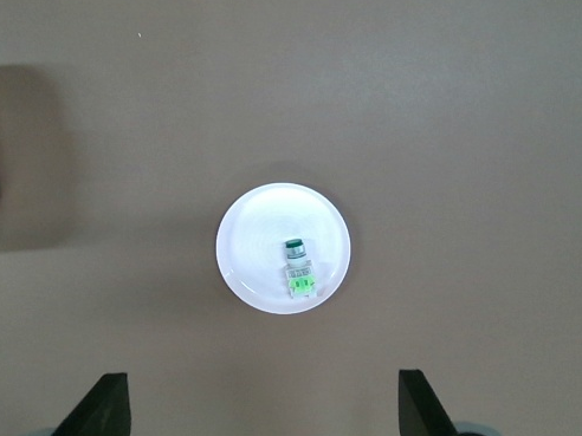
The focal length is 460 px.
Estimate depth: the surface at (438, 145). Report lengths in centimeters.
61.2 cm
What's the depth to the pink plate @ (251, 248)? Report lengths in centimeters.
64.2 cm
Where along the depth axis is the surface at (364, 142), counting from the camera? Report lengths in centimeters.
61.6 cm
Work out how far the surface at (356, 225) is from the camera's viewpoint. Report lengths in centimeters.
63.6 cm
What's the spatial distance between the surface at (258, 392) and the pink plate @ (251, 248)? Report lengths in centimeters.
22.3 cm
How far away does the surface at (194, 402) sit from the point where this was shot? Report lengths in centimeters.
69.3 cm
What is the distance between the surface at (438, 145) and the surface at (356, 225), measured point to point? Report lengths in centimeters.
15.3 cm
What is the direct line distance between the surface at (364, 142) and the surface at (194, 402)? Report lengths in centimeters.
46.0 cm
